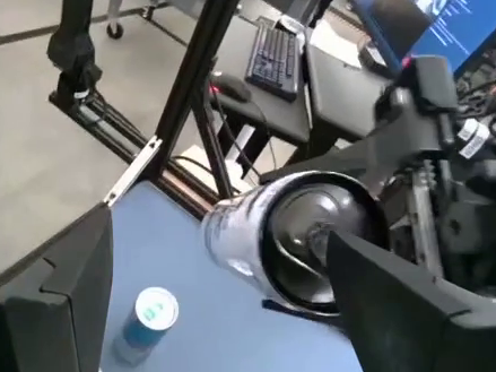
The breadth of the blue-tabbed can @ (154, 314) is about 44 mm.
